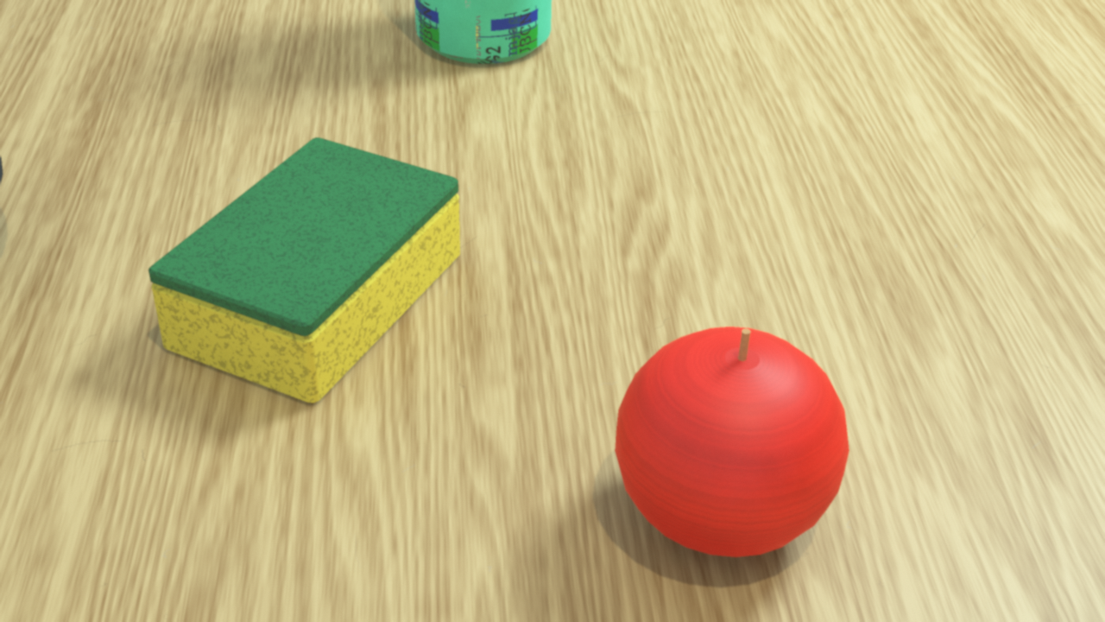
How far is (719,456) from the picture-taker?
14.86 inches

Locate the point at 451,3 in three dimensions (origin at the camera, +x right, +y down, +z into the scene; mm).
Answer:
(-49, -148, 647)

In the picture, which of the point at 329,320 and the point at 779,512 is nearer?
the point at 779,512

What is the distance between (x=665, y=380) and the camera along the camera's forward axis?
39.3 cm

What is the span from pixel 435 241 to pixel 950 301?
0.201 meters

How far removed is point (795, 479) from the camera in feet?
1.249

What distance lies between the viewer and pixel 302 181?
0.513 m

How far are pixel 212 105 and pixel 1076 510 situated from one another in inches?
16.33

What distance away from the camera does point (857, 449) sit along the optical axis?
457 millimetres

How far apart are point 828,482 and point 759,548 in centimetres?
2.8

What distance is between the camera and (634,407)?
0.398 m

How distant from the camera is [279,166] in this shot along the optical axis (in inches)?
20.55

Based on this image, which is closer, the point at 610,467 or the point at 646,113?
the point at 610,467

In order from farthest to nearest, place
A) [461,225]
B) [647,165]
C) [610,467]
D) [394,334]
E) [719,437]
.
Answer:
[647,165], [461,225], [394,334], [610,467], [719,437]

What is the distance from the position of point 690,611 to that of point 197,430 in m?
0.178

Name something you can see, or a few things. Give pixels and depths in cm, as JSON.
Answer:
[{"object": "sponge", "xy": [307, 267], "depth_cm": 47.0}]

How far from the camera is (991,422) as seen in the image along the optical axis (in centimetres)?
46.9

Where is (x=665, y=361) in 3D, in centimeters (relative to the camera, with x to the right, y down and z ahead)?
(3.3, 1.5, 39.9)
